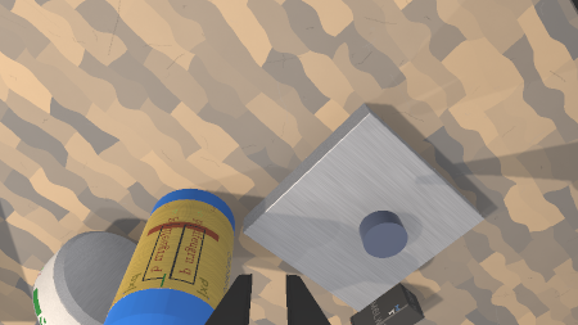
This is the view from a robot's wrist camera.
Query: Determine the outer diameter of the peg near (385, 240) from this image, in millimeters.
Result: 32
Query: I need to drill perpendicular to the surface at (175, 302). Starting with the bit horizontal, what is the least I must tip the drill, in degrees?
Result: 0
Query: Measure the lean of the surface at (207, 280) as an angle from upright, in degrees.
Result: 0
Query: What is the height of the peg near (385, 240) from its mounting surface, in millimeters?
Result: 15
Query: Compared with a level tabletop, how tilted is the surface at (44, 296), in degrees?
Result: 52
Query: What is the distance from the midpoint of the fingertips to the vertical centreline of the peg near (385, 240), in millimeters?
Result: 101
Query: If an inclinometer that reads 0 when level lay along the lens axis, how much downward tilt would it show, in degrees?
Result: 62
